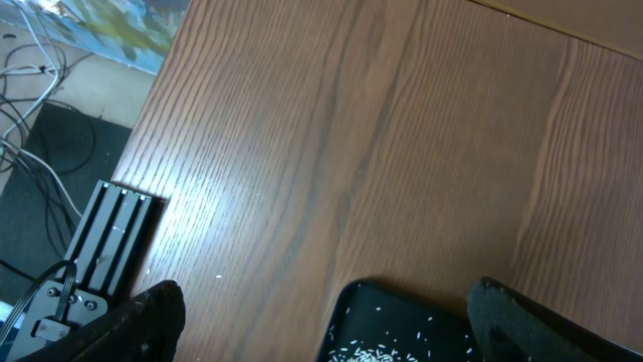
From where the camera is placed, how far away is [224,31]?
38.5 centimetres

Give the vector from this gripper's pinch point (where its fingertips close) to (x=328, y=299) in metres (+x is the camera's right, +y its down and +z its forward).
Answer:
(0.005, 0.092, 0.255)

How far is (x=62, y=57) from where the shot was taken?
45.17 inches

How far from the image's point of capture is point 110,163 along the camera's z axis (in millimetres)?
1100

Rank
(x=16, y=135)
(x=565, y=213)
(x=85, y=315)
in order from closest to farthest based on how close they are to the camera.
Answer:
(x=85, y=315)
(x=565, y=213)
(x=16, y=135)

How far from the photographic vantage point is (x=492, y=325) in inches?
3.13

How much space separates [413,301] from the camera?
34.8cm

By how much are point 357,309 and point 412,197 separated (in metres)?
0.14

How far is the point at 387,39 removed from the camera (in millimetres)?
391

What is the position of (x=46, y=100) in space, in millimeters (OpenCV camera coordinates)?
(-964, -284, 1120)

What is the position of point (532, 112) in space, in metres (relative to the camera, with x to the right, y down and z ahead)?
(0.249, -0.083, 0.386)

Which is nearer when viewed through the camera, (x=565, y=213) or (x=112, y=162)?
(x=565, y=213)

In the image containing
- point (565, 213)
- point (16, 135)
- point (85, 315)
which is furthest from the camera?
point (16, 135)

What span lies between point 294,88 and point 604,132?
37.2 centimetres

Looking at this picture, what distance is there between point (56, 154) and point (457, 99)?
1.28 metres

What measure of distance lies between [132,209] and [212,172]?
3.49 inches

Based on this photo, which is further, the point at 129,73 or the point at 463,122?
the point at 129,73

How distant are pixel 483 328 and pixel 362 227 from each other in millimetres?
278

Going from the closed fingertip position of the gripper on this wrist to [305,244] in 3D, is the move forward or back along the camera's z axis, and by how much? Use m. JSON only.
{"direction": "forward", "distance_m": 0.261}

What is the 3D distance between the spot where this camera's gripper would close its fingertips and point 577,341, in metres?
0.06

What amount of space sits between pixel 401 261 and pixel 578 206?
217 mm

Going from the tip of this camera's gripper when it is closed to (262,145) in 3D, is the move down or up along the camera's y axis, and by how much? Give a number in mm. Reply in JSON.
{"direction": "up", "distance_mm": 75}

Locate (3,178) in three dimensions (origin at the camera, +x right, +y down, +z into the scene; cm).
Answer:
(-107.0, -1.1, 107.7)

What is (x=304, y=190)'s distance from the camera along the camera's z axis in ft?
1.19

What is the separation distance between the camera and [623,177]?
1.243 ft

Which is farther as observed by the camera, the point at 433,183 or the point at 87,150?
the point at 87,150

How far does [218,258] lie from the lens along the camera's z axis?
0.35 m
